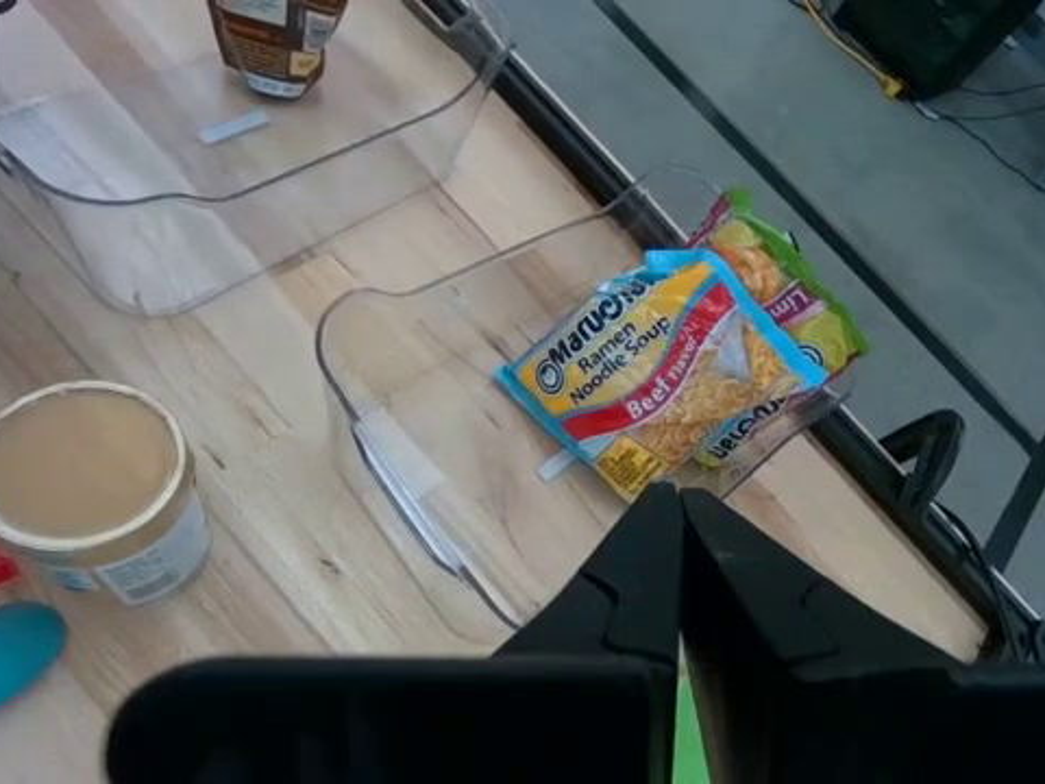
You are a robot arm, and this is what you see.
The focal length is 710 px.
For a person standing where the camera is and facing the same way, which hand, left or right, is nearer to the brown packet at (288, 66)?
(a) right
(b) left
b
Which side of the ramen packet at (669, 356), right or left in the image, would need padding to protect it from a sideways knock against the brown packet at (288, 66)?
(a) left
(b) right
a
Calling sorted(objects, key=lambda o: o.y) on pixel coordinates with y pointing down, which is first, the ramen packet at (669, 356) or the brown packet at (288, 66)?
(a) the ramen packet
(b) the brown packet
b
If a banner gradually covered the image from the bottom up, which of the ramen packet at (669, 356) or the brown packet at (288, 66) would be hidden first?
(a) the brown packet
(b) the ramen packet
b
